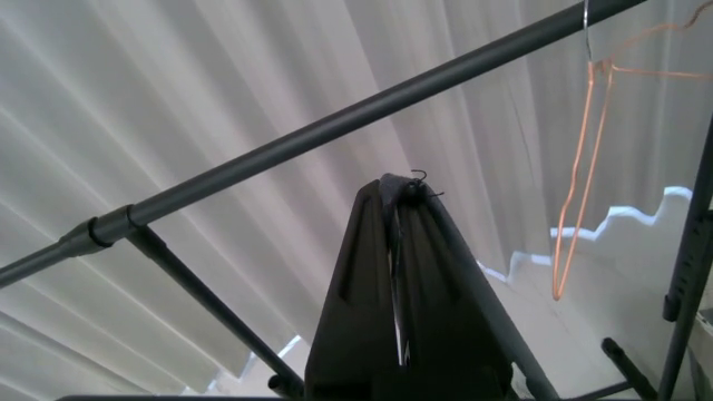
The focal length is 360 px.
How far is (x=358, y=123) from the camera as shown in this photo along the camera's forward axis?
0.34 m

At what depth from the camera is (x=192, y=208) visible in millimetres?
1059

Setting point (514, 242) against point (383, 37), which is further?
point (514, 242)

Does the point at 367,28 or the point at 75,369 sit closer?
the point at 367,28

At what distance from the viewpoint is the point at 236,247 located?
46.53 inches

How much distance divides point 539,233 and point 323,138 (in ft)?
4.05

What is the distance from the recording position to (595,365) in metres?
1.07

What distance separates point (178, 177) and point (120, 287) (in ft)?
1.54

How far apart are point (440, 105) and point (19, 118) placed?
1037 mm

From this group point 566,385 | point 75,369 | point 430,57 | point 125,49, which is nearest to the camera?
point 125,49

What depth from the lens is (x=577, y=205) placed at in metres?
1.33

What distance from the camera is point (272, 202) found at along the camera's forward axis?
3.670 feet

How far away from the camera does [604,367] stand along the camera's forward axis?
1060 millimetres

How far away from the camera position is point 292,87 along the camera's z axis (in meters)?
0.93

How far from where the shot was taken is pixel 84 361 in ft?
4.43

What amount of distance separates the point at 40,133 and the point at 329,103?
704mm

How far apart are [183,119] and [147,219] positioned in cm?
67.4

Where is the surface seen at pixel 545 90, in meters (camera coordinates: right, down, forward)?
(0.540, -0.316, 1.019)

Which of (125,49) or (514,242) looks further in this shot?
(514,242)

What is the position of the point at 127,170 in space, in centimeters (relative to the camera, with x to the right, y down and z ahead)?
(-60.8, -8.4, 96.3)

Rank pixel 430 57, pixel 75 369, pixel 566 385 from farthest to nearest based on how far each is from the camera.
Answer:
pixel 75 369 > pixel 566 385 > pixel 430 57

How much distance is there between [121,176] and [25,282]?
1.668 feet

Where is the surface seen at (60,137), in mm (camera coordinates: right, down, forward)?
(-719, -159, 877)
